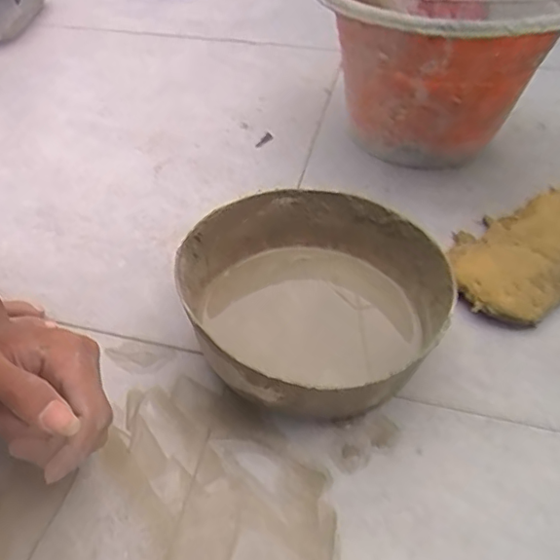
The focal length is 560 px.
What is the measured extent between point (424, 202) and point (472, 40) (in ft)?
0.548

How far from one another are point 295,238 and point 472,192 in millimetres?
226

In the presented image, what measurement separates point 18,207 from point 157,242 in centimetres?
15.4

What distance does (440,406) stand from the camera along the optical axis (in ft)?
1.296

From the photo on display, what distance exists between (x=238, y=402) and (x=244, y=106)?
1.405ft

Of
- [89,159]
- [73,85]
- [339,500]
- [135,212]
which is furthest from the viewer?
[73,85]

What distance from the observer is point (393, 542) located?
1.063ft

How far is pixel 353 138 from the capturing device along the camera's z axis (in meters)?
0.630

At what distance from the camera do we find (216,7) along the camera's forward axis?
3.121 ft

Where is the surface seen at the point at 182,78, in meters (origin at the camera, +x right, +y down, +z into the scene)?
(-0.131, -0.267, 0.744)

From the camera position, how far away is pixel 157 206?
0.546 meters

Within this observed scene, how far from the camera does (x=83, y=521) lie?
0.318m

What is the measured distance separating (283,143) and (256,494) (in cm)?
41.2

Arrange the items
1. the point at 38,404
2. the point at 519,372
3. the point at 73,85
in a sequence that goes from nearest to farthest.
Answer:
the point at 38,404
the point at 519,372
the point at 73,85

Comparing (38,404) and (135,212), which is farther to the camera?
(135,212)

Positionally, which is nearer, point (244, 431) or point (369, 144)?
point (244, 431)

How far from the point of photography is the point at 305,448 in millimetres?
363

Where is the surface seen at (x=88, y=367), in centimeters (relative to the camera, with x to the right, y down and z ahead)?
(-11.0, 5.0, 30.9)

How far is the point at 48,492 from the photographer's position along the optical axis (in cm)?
32.8

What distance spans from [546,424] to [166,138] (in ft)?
1.533

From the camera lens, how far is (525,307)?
1.452ft

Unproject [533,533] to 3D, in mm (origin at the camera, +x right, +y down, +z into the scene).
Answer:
(144, 146, 334)

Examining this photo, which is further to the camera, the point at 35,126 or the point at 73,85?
the point at 73,85
